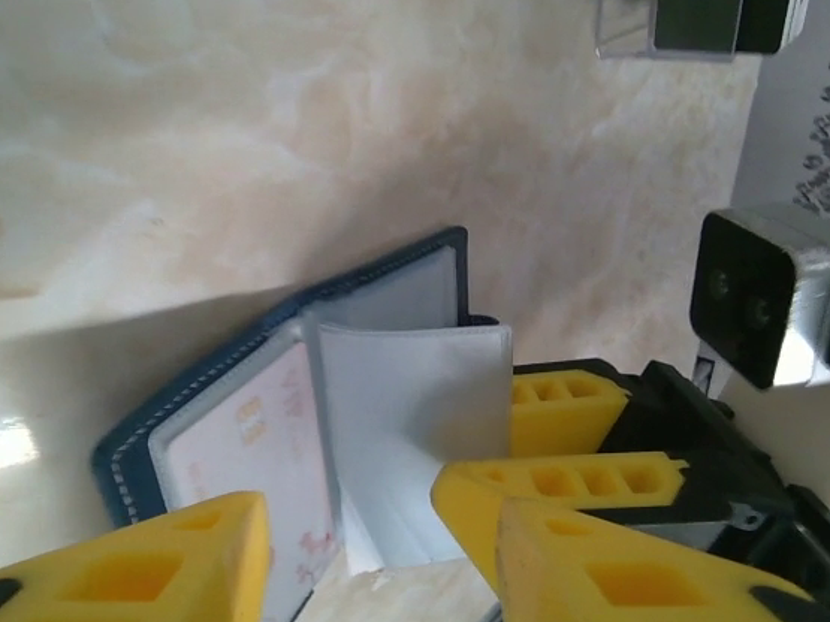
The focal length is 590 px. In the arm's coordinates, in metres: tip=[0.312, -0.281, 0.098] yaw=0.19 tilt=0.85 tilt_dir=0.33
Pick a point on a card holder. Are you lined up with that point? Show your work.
Card holder: pixel (284, 414)
Going straight down, the gripper lands at: (134, 369)
Error right in the picture ≈ 0.035 m
Error up in the picture ≈ -0.023 m
Picture right, in the arm's axes = (cos(yaw), sin(yaw)) = (cos(0.19), sin(0.19)) = (0.982, 0.189)
Picture up, in the arm's axes = (-sin(yaw), cos(yaw)) = (-0.189, 0.982)
Move = error right * picture right + error up * picture up = 0.035 * (0.982, 0.189) + (-0.023) * (-0.189, 0.982) = (0.039, -0.016) m
Goal = tip + move = (0.312, -0.281) + (0.039, -0.016) = (0.351, -0.297) m
Length of the move = sqrt(0.039^2 + (-0.016)^2) = 0.042 m
Lined up (within 0.02 m)? 0.042 >= 0.02, so no
